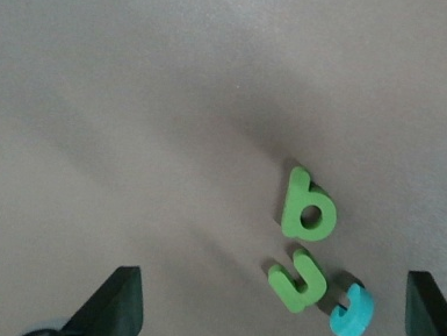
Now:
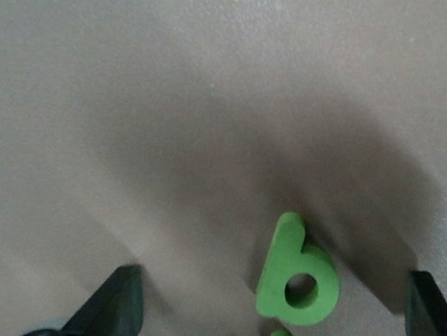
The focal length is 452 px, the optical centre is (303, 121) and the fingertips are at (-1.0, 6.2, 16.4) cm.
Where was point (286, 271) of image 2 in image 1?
[300, 205]
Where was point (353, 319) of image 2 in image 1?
[348, 235]
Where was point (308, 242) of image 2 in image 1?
[313, 183]
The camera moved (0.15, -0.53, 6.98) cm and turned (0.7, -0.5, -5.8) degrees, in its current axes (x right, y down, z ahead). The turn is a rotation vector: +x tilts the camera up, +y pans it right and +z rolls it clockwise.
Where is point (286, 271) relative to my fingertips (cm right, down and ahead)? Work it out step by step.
Match in image 1: (300, 205)
Lens distortion: small
With the camera's turn undone = (300, 205) rotated by (-0.7, 0.5, 5.8) degrees = (295, 210)
Disparity in y = 210 - 271 = -61 px
Pixels from centre = 210 - 121 = 89 px
Depth = (focal length × move down - pixels from centre × move ahead) / disparity = (452 × (-0.53) - 89 × 6.98) / (-61) = (-239.56 - 621.22) / (-61) = -860.78 / (-61) = 14.1 cm
Right of the camera = (x - centre x) × depth / focal length = (286 - 303) × 14.1 / 452 = -0.5 cm
Down from the camera = (y - centre y) × depth / focal length = (271 - 121) × 14.1 / 452 = 4.7 cm
From the fingertips = (right, down, depth) - fingertips = (-0.5, 4.7, 14.1) - (-1.0, 6.2, 16.4) = (0.5, -1.5, -2.3) cm
Is that point where the fingertips would close? maybe
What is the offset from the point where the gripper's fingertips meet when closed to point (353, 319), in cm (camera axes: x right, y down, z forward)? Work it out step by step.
Match in image 1: (348, 235)
Lens distortion: small
With the camera's turn undone = (348, 235) rotated by (-0.7, 0.5, 5.8) degrees = (340, 245)
Disparity in y = 245 - 319 = -74 px
Pixels from centre = 245 - 121 = 124 px
Depth = (focal length × move down - pixels from centre × move ahead) / disparity = (452 × (-0.53) - 124 × 6.98) / (-74) = (-239.56 - 865.52) / (-74) = -1105.08 / (-74) = 14.9 cm
Right of the camera = (x - centre x) × depth / focal length = (353 - 303) × 14.9 / 452 = 1.6 cm
Down from the camera = (y - centre y) × depth / focal length = (319 - 121) × 14.9 / 452 = 6.5 cm
From the fingertips = (right, down, depth) - fingertips = (1.6, 6.5, 14.9) - (-1.0, 6.2, 16.4) = (2.6, 0.3, -1.5) cm
Is that point where the fingertips would close? maybe
